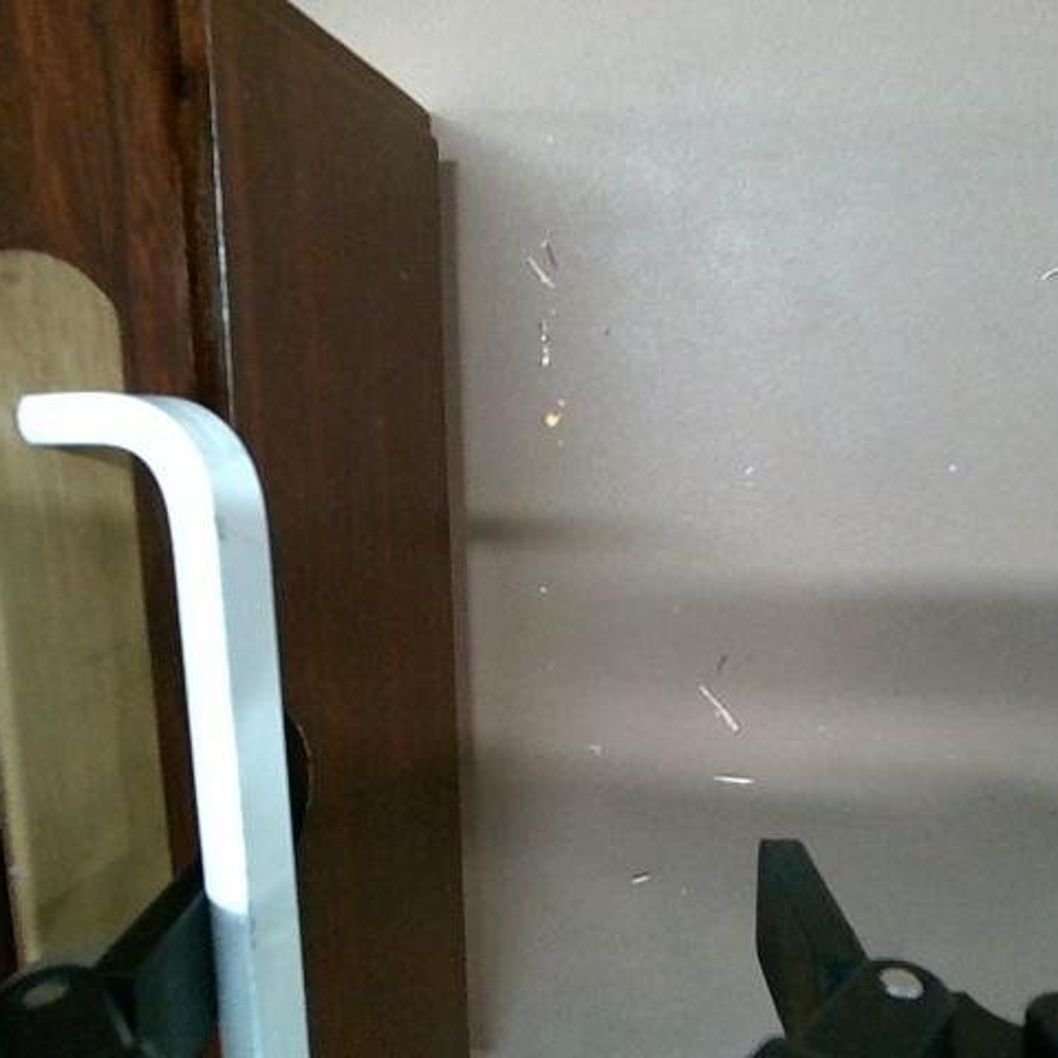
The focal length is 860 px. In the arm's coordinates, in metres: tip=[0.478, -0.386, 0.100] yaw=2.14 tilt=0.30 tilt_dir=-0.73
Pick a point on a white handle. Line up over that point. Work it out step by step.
White handle: at (190, 450)
Going straight down, the gripper lands at: (630, 680)
Error right in the image ≈ -0.027 m
Error up in the image ≈ 0.082 m
Image right, in the arm's axes = (cos(yaw), sin(yaw)) = (cos(2.14), sin(2.14)) = (-0.539, 0.842)
Image up, in the arm's axes = (-sin(yaw), cos(yaw)) = (-0.842, -0.539)
Move = error right · image right + error up · image up = -0.027 · (-0.539, 0.842) + 0.082 · (-0.842, -0.539) = (-0.054, -0.067) m
New position = tip + move = (0.478, -0.386) + (-0.054, -0.067) = (0.424, -0.453) m
Length of the move = √((-0.054)² + (-0.067)²) = 0.086 m
Lined up already (within 0.02 m)? 0.086 ≥ 0.02, so no
